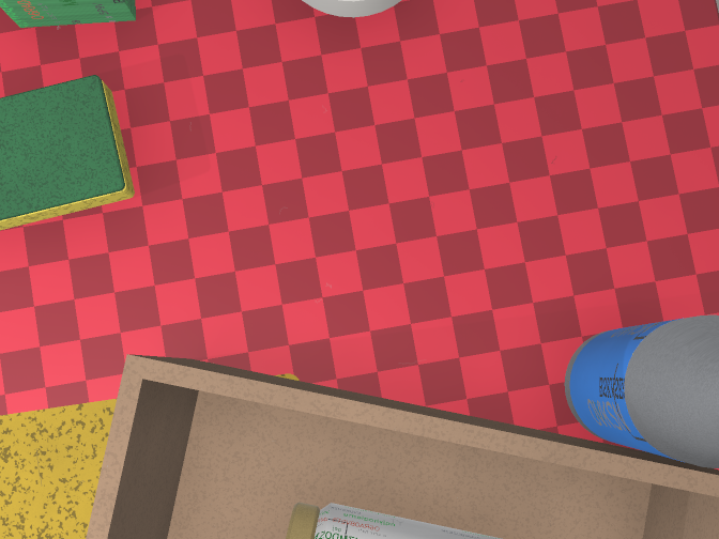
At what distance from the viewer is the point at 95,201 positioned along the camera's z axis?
0.594 m

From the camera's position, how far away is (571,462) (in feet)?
1.398

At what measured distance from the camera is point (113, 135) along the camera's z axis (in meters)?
0.586

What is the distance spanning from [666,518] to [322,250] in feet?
0.837

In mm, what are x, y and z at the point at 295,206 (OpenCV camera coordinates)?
(-40, -40, 610)

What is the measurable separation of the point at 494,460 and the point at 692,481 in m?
0.178

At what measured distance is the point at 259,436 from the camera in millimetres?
592

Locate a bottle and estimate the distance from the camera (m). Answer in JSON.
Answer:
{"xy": [689, 389], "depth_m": 0.416}

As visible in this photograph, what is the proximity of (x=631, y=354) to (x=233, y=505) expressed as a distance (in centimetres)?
26.0

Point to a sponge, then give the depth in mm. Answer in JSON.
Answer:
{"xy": [27, 157], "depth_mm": 580}

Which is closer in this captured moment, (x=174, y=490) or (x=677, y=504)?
(x=677, y=504)

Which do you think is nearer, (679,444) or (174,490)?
(679,444)

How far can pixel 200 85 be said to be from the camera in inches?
24.33

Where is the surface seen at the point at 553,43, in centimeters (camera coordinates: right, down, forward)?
(12.4, -14.5, 62.1)

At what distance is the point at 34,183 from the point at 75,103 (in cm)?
5.5

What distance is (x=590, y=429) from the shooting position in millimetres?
580

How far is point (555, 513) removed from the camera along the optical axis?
1.927ft

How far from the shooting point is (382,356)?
600mm
